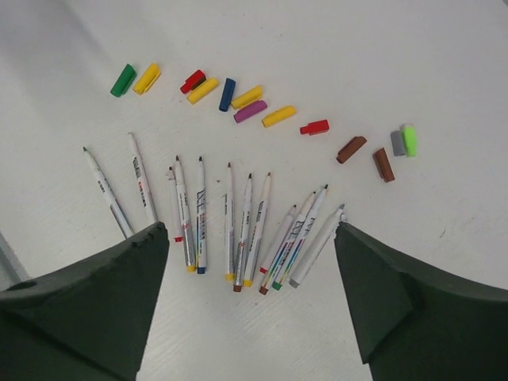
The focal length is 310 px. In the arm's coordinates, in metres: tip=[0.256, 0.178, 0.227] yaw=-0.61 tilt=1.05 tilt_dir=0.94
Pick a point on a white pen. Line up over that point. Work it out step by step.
White pen: pixel (300, 271)
Going straight down, the gripper lands at: (245, 239)
Gap right in the picture ≈ 0.061 m
Gap up in the picture ≈ -0.035 m
Picture right, in the arm's axes = (cos(yaw), sin(yaw)) = (cos(-0.61), sin(-0.61)) = (0.820, -0.573)
Picture up, in the arm's axes = (-sin(yaw), cos(yaw)) = (0.573, 0.820)
Move = gap right · picture right + gap up · picture up = 0.061 · (0.820, -0.573) + (-0.035) · (0.573, 0.820) = (0.030, -0.064) m
New position = tip + move = (0.256, 0.178) + (0.030, -0.064) = (0.286, 0.114) m
Length of the move = √(0.030² + (-0.064)²) = 0.071 m
Already lined up (within 0.02 m)? 0.071 ≥ 0.02, so no
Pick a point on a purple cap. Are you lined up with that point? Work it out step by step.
Purple cap: pixel (256, 106)
Going straight down, the gripper lands at: (245, 239)
Gap right in the picture ≈ 0.012 m
Gap up in the picture ≈ 0.157 m
Picture right, in the arm's axes = (cos(yaw), sin(yaw)) = (cos(-0.61), sin(-0.61)) = (0.820, -0.573)
Picture up, in the arm's axes = (-sin(yaw), cos(yaw)) = (0.573, 0.820)
Move = gap right · picture right + gap up · picture up = 0.012 · (0.820, -0.573) + 0.157 · (0.573, 0.820) = (0.100, 0.122) m
New position = tip + move = (0.256, 0.178) + (0.100, 0.122) = (0.356, 0.300) m
Length of the move = √(0.100² + 0.122²) = 0.158 m
Lined up (within 0.02 m)? 0.158 ≥ 0.02, so no
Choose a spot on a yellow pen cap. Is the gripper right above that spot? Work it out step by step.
Yellow pen cap: pixel (210, 83)
Going straight down, the gripper lands at: (245, 239)
Gap right in the picture ≈ -0.044 m
Gap up in the picture ≈ 0.187 m
Picture right, in the arm's axes = (cos(yaw), sin(yaw)) = (cos(-0.61), sin(-0.61)) = (0.820, -0.573)
Picture up, in the arm's axes = (-sin(yaw), cos(yaw)) = (0.573, 0.820)
Move = gap right · picture right + gap up · picture up = -0.044 · (0.820, -0.573) + 0.187 · (0.573, 0.820) = (0.071, 0.179) m
New position = tip + move = (0.256, 0.178) + (0.071, 0.179) = (0.327, 0.357) m
Length of the move = √(0.071² + 0.179²) = 0.193 m
Lined up (within 0.02 m)? 0.193 ≥ 0.02, so no
